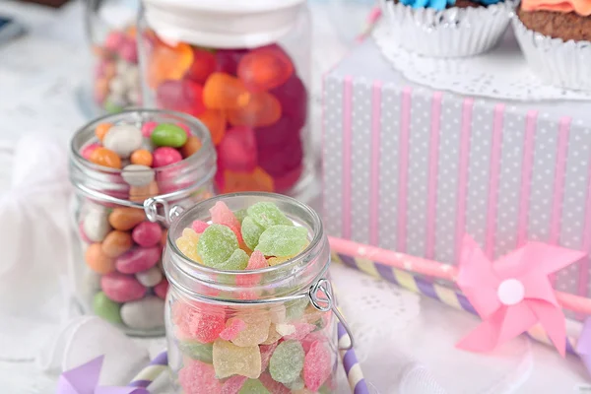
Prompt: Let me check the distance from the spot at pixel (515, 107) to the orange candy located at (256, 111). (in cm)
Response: Close to 14.3 cm.

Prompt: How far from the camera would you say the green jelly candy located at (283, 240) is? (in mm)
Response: Its depth is about 483 mm.

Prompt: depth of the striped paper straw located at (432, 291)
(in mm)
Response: About 582 mm.

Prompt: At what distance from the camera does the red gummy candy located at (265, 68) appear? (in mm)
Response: I'd say 627 mm.

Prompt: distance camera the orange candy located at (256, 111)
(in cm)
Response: Depth: 63.3 cm.

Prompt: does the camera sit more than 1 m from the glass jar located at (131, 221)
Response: No.

